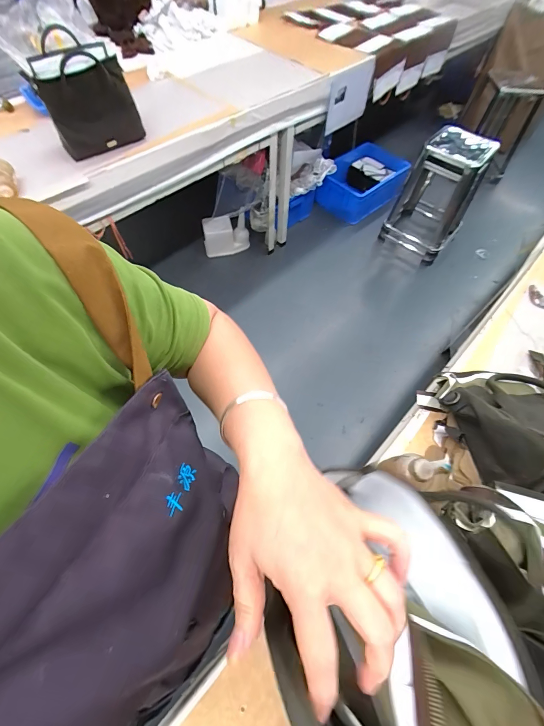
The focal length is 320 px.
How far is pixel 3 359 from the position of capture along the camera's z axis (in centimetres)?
16.3

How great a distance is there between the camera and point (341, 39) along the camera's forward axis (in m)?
1.297

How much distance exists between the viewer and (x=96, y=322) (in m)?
0.206

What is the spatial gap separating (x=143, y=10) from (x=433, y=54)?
127.8 centimetres

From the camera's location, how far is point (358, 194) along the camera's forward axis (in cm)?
191.1

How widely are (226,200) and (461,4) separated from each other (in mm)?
1279

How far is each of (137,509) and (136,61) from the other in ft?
5.576

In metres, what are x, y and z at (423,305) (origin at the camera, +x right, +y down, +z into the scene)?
(0.825, -0.312, 1.753)

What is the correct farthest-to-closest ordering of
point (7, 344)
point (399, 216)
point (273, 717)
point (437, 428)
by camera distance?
1. point (399, 216)
2. point (437, 428)
3. point (273, 717)
4. point (7, 344)

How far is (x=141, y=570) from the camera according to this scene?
21.0 centimetres

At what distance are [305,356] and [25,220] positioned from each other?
159.4 centimetres

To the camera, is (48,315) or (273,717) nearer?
(48,315)

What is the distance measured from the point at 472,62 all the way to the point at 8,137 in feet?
8.172

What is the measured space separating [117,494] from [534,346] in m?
0.819

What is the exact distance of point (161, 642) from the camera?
22.0cm

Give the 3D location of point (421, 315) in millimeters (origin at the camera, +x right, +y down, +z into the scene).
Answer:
(800, -252, 1729)

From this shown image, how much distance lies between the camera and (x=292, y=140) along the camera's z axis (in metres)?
1.357

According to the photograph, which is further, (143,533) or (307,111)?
(307,111)

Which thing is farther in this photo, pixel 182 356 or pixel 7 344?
pixel 182 356

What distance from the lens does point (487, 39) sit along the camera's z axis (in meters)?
1.800

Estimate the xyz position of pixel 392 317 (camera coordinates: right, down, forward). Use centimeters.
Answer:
(65.0, -24.5, 174.1)

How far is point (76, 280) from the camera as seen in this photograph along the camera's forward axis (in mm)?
196

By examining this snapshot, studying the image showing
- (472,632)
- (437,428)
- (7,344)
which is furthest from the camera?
(437,428)
